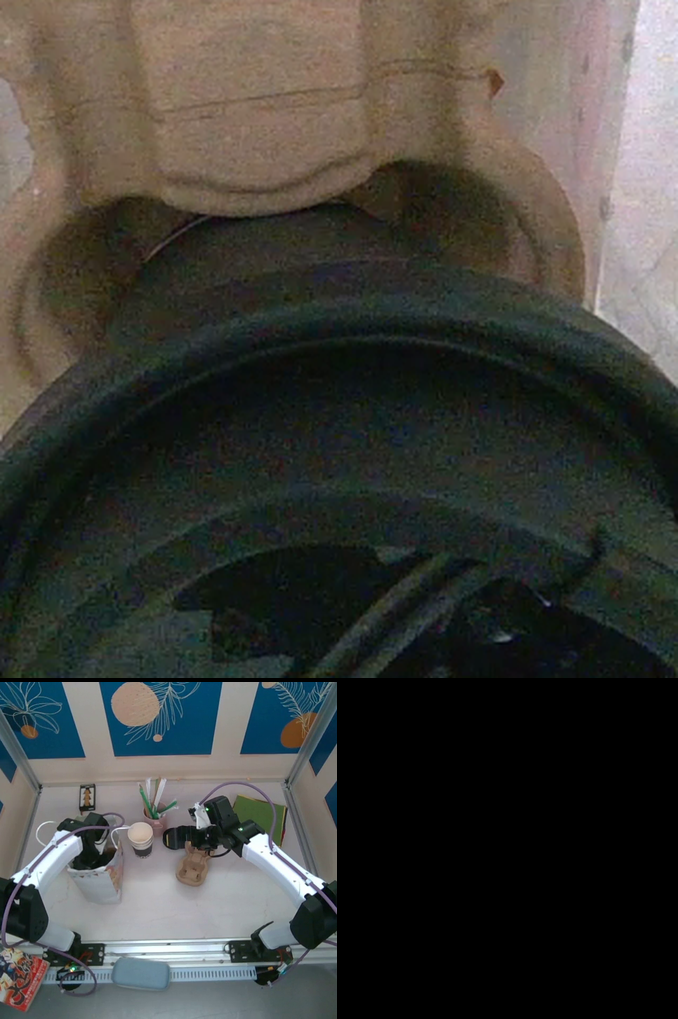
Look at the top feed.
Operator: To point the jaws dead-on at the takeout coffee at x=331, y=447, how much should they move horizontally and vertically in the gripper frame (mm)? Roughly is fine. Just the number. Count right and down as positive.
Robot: +4, -32
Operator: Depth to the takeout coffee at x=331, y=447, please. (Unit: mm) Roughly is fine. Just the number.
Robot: 70
